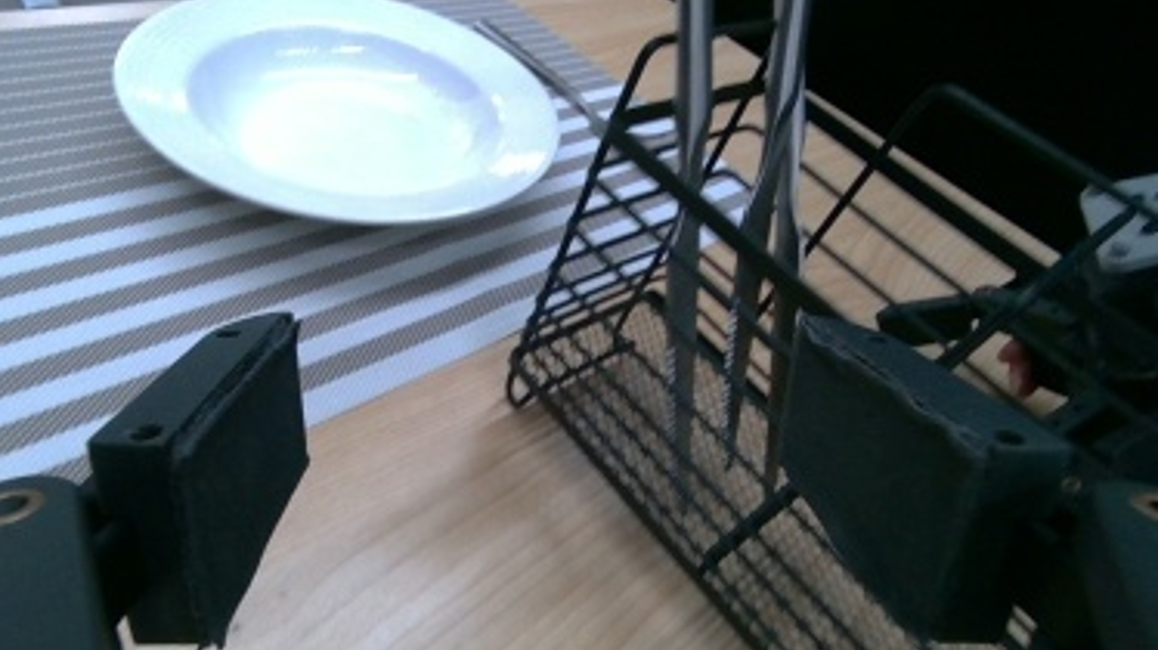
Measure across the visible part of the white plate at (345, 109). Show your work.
Actual size ≈ 20.5 cm
Opposite edges: (122, 108), (552, 108)
Size in pixels = 552 - 122 = 430 px
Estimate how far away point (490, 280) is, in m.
0.313
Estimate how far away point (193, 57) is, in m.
0.325
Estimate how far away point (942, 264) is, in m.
0.416
